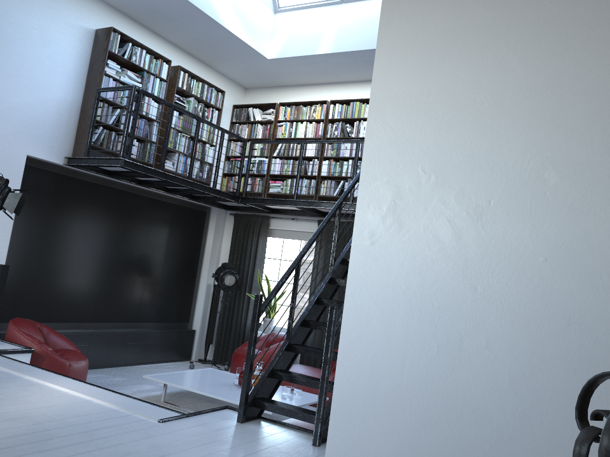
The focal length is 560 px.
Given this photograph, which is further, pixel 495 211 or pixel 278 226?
pixel 278 226

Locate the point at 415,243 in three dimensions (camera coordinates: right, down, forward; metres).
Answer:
(0.55, 0.08, 2.82)

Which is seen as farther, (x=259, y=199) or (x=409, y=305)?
(x=259, y=199)

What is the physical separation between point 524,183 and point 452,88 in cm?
62

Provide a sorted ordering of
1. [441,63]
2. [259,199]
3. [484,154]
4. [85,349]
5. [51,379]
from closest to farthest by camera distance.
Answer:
1. [484,154]
2. [441,63]
3. [51,379]
4. [85,349]
5. [259,199]

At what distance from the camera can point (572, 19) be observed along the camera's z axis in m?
2.60

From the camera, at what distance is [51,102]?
634 centimetres

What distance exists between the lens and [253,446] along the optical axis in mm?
3245

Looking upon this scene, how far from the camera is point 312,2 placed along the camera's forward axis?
770 cm

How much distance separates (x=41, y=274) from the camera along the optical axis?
6.55 meters

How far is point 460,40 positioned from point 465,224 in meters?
0.95

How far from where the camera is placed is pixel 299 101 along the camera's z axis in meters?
8.89

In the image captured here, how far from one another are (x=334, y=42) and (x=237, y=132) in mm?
2370

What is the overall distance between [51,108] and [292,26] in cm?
344

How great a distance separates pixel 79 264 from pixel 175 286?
181cm

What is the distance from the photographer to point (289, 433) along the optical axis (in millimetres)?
3620

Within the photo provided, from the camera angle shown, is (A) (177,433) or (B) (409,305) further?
(A) (177,433)

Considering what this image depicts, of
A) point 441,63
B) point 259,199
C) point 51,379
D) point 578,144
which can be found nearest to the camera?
point 578,144

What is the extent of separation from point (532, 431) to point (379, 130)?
1605mm

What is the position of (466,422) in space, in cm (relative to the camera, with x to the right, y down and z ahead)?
(73, 88, 259)

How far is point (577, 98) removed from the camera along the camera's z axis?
100 inches

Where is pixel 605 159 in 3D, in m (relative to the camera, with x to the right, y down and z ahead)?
(1.31, -0.30, 2.46)

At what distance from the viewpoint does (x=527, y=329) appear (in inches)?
99.1
